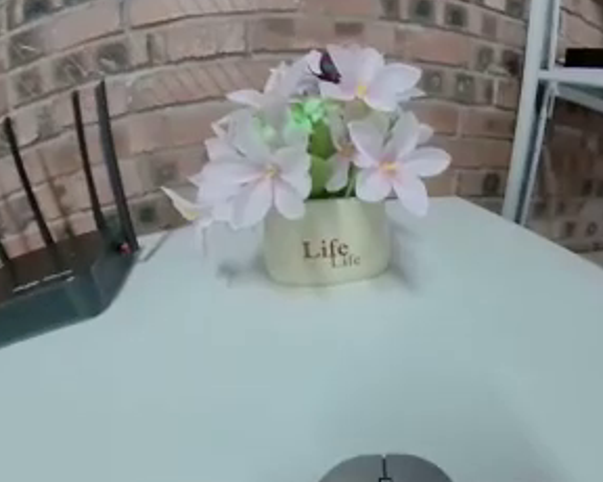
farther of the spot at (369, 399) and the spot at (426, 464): The spot at (369, 399)
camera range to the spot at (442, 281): 27 cm
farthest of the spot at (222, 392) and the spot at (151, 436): The spot at (222, 392)
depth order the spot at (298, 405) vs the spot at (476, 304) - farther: The spot at (476, 304)
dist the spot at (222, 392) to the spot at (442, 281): 21 cm
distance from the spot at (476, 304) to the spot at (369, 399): 14 cm
